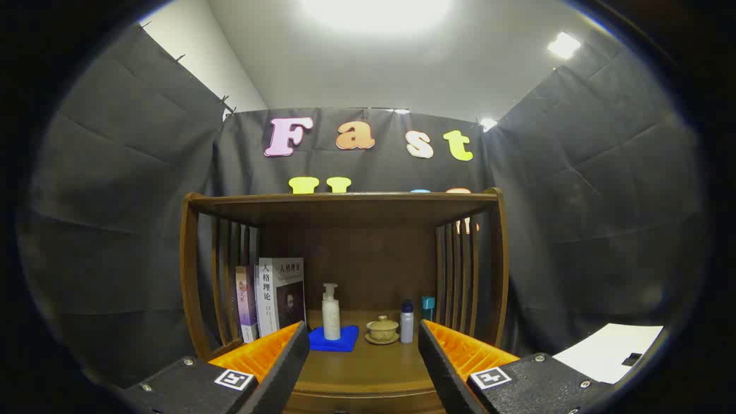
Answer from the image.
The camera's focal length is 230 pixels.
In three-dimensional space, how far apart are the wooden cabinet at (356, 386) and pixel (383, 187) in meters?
1.024 meters
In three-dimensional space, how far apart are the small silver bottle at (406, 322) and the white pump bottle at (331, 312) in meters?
0.189 meters
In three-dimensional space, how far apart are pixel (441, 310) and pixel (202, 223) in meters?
1.075 meters
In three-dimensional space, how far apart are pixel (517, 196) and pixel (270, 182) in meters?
1.328 meters
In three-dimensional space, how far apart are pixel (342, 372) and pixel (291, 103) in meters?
3.024 meters
